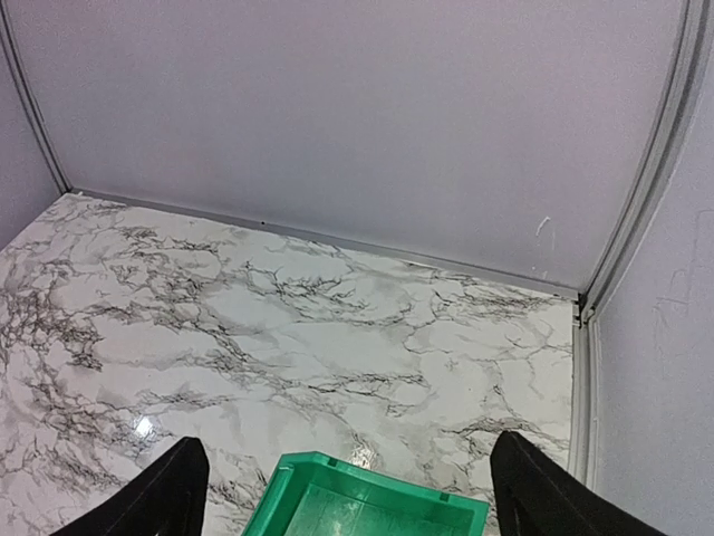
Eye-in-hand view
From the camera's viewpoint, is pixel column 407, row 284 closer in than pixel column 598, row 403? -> nope
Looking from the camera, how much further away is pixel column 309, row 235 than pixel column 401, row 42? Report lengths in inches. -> 8.8 inches
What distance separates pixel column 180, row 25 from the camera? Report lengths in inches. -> 17.2 inches
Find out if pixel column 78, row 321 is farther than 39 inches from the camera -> nope
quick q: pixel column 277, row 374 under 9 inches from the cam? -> nope
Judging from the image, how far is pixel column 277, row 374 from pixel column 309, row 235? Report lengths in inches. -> 9.8 inches
